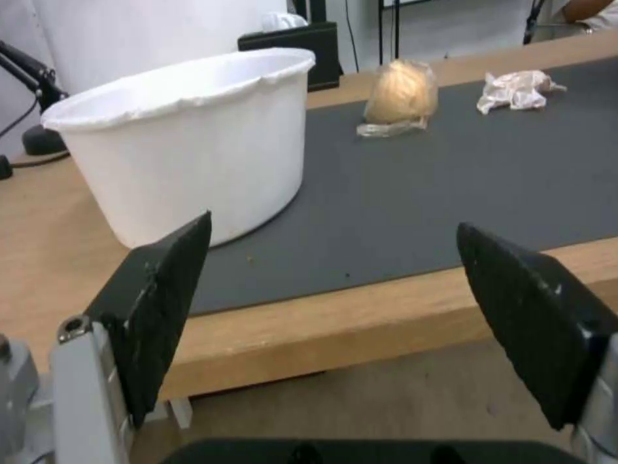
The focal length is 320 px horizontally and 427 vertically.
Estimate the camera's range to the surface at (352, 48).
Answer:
The surface at (352, 48) sits about 285.1cm away.
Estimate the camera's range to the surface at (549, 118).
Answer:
The surface at (549, 118) sits about 38.1cm away.
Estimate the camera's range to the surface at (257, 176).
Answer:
The surface at (257, 176) sits about 24.6cm away.
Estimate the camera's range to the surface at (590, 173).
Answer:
The surface at (590, 173) sits about 27.4cm away.
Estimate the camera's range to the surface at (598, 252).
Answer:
The surface at (598, 252) sits about 20.6cm away.
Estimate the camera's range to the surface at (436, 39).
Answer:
The surface at (436, 39) sits about 289.5cm away.
